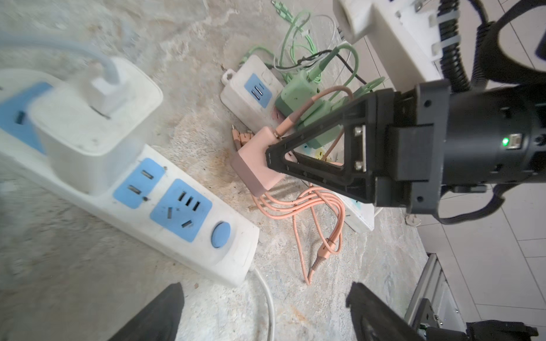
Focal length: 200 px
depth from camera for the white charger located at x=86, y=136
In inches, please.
about 2.9 inches
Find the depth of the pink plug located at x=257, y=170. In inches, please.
about 6.6 inches
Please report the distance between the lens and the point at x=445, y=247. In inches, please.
about 22.6 inches
